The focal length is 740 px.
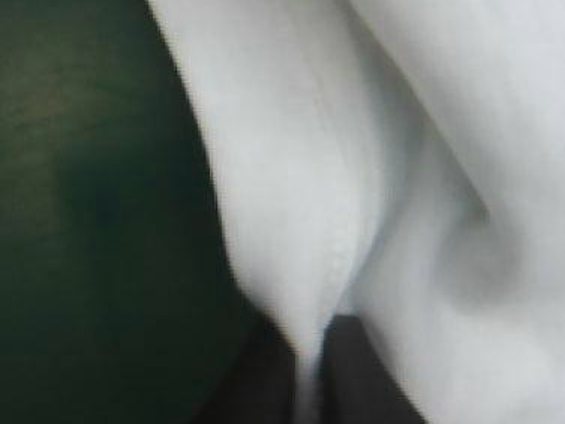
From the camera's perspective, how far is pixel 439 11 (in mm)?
107

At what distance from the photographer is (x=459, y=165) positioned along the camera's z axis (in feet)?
0.394

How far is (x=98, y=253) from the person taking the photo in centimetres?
13.1

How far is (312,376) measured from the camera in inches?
4.32

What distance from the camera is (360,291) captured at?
12.3 centimetres

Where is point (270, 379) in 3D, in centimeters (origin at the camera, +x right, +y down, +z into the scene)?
(-0.1, 2.1, 9.5)

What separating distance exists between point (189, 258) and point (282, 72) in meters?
0.037

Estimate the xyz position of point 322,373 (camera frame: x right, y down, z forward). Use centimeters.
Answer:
(0.6, 2.2, 10.2)

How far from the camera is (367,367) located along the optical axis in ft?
0.321

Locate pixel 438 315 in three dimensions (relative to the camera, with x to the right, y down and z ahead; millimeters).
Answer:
(26, 17, 123)

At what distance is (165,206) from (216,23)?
3.3 cm

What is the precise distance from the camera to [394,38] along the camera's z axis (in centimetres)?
11.1

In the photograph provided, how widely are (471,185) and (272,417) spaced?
0.054m

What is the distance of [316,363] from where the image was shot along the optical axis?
110 millimetres

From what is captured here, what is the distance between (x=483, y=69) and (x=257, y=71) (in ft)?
0.114

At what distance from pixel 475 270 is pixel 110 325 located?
0.213 feet

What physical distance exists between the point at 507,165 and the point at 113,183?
65 millimetres

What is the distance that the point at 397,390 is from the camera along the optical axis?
93 mm
